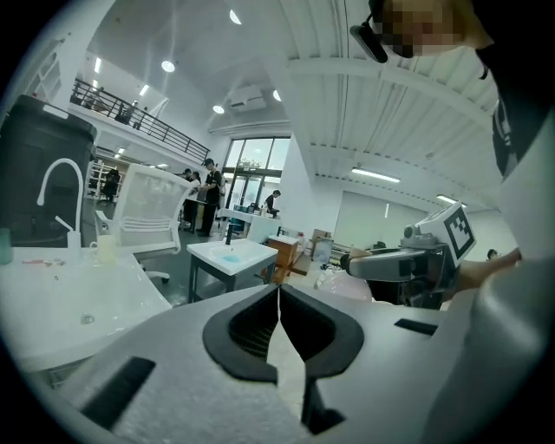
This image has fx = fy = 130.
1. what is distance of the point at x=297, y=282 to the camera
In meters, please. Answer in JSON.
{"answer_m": 2.307}
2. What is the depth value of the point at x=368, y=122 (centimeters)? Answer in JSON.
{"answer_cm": 158.3}
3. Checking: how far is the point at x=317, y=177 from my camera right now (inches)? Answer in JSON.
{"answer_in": 181.5}
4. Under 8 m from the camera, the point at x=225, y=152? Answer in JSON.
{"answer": true}
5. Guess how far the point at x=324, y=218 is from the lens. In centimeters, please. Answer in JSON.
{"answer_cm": 447.1}
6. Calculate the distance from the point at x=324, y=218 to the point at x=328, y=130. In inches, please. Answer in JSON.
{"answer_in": 116.5}
